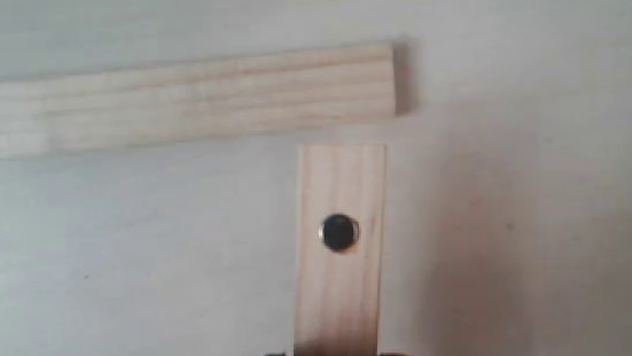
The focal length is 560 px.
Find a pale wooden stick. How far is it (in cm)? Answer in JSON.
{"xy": [344, 85], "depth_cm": 12.6}
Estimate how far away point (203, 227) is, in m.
0.141
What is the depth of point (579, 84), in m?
0.135
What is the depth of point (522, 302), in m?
0.145
